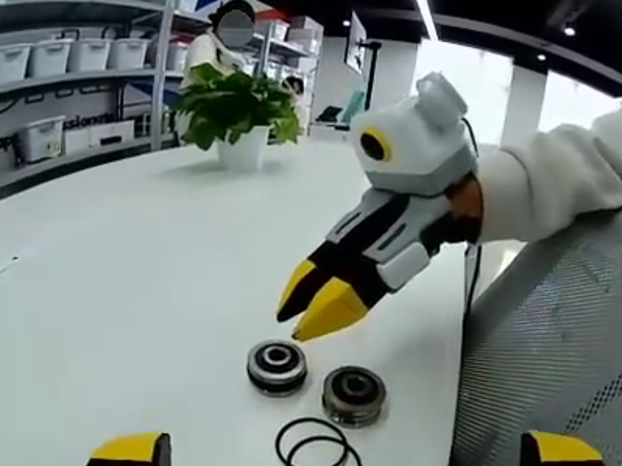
does the spot at pixel (354, 455) sit closer to the lens than the spot at pixel (488, 30) does
1: Yes
2: No
Answer: 1
does the spot at pixel (331, 315) sit closer to the lens than the spot at pixel (217, 176) does
1: Yes
2: No
Answer: 1
does the spot at pixel (390, 89) sit closer to the lens than the spot at pixel (468, 142) does
1: No
2: Yes
Answer: 1
how far away is the spot at pixel (463, 69) from the camera in this shot
1: 177.3 in
2: 320.1 in
Answer: 1
Please estimate how far the spot at pixel (488, 30) lies from the spot at pixel (331, 315).
1: 99.3 in
2: 45.5 in
3: 20.8 in
4: 216.9 in
Answer: 4
Distance from the spot at pixel (468, 142) to the spot at pixel (390, 89)?
1: 224.2 in
2: 2092.8 in
3: 472.1 in
4: 993.9 in
Answer: 1
